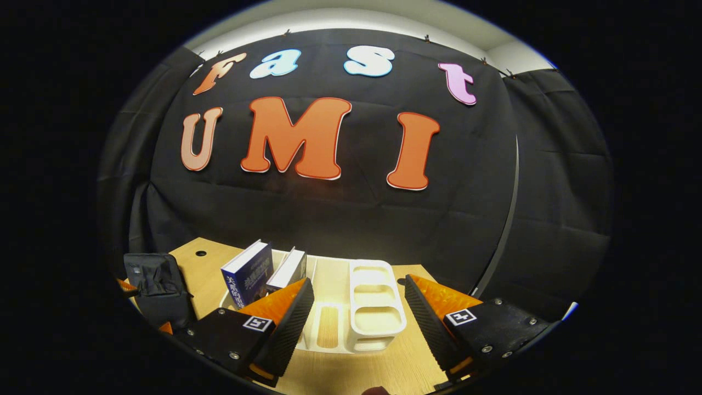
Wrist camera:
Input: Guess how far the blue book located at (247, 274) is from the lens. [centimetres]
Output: 22.8 cm.
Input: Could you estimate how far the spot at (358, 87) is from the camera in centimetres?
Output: 45.9 cm.
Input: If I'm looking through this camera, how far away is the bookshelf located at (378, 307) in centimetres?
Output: 26.5 cm.
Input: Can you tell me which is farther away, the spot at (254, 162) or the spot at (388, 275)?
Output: The spot at (254, 162).
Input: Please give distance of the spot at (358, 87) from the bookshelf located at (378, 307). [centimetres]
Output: 66.6 cm.
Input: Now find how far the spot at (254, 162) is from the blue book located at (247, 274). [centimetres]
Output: 43.4 cm.
